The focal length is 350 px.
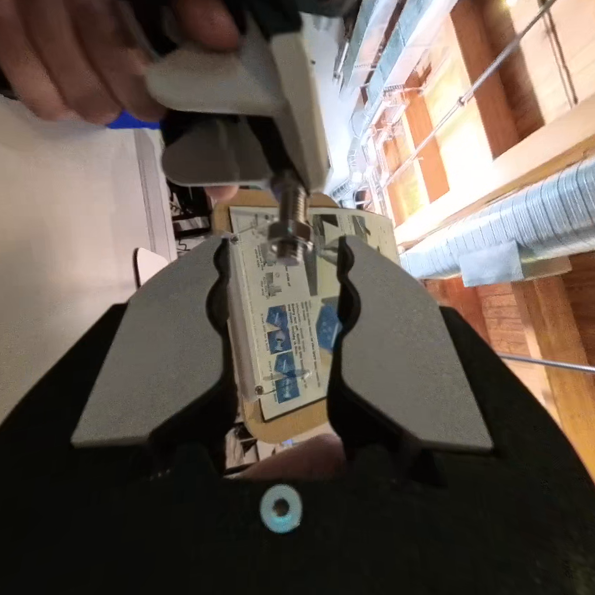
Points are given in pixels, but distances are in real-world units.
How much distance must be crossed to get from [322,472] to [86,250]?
1.044ft

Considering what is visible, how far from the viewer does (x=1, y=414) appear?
0.20 m

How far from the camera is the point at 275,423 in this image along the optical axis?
470 millimetres

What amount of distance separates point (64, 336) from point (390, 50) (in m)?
4.59

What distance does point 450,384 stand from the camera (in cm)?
7.5

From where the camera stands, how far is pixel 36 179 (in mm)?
258

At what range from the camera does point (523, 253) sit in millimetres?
2377

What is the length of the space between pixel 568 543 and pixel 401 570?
26 mm

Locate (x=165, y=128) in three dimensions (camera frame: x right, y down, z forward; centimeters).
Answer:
(-6.6, -8.5, 16.5)

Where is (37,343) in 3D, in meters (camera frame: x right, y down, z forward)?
(-0.177, 0.029, 0.237)

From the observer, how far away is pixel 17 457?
0.06 metres

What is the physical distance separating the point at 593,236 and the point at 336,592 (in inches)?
94.82

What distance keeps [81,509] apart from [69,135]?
0.38m

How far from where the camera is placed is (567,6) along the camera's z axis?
242.1 centimetres

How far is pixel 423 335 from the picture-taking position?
0.09 metres

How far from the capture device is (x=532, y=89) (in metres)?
2.88

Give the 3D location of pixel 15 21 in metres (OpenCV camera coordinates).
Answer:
(-0.105, -0.103, 0.117)
